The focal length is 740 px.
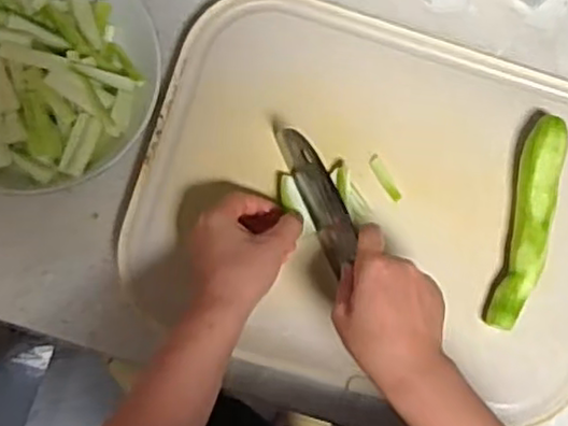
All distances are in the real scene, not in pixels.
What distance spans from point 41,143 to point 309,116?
8.37 inches

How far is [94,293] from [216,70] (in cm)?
21.1

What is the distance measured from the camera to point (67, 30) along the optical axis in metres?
0.617

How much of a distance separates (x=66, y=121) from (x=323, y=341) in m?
0.269

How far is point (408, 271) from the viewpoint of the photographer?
19.70 inches

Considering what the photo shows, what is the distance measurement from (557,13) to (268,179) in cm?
30.9

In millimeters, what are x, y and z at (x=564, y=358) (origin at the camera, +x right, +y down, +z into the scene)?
(235, 122, 599)

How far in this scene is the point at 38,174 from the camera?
611 mm

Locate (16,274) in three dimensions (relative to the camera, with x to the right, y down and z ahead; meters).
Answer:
(-0.216, 0.051, 0.626)

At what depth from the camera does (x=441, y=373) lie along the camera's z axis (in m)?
0.473

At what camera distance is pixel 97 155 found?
613mm

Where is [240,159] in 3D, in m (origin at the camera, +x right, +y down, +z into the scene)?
(-0.035, -0.044, 0.623)

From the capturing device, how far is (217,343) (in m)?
0.495

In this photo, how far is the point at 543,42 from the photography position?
662mm

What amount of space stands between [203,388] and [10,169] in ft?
0.826

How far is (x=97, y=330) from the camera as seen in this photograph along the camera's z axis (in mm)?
622

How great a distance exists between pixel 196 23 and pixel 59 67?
115 millimetres

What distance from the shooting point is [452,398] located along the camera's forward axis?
18.26 inches
